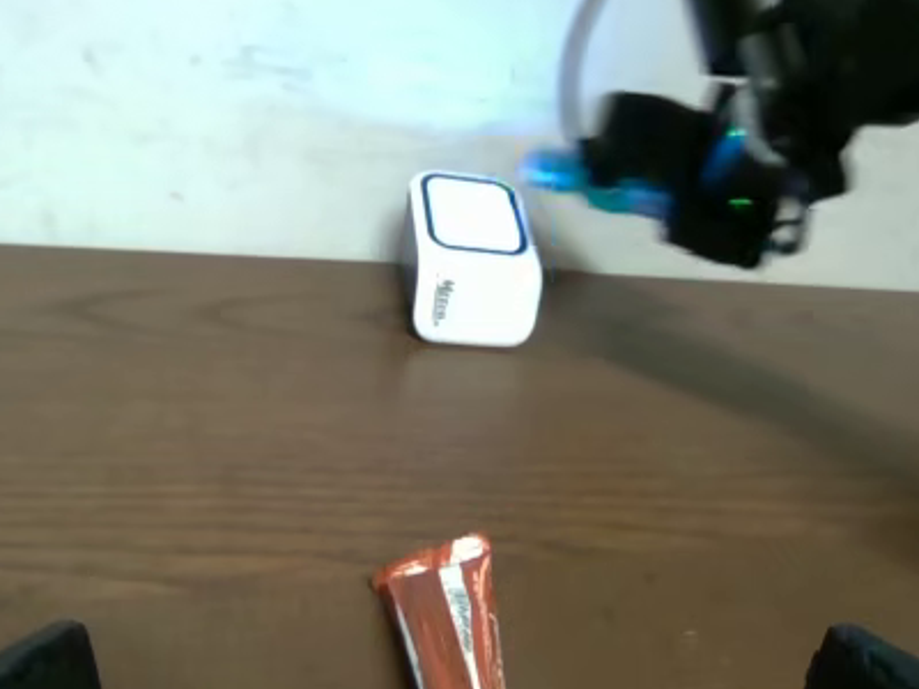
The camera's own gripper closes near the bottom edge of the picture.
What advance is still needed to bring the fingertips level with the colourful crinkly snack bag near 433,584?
about 171 millimetres
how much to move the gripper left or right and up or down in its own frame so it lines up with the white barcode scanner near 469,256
15 millimetres to the right; 59 millimetres down
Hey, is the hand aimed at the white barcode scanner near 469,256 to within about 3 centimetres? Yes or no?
no
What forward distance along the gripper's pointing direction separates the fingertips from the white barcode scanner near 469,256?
about 421 millimetres
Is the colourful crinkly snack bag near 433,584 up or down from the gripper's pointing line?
down
